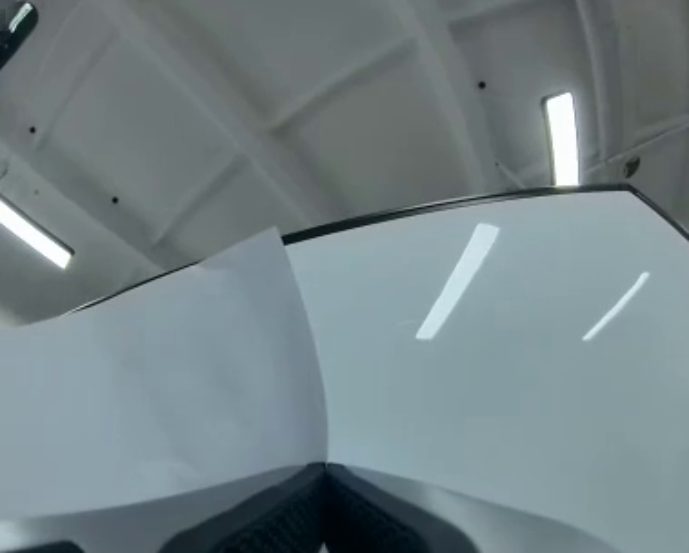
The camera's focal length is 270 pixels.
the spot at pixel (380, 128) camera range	2.33 meters
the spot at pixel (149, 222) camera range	2.43 meters
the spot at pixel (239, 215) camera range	2.62 meters
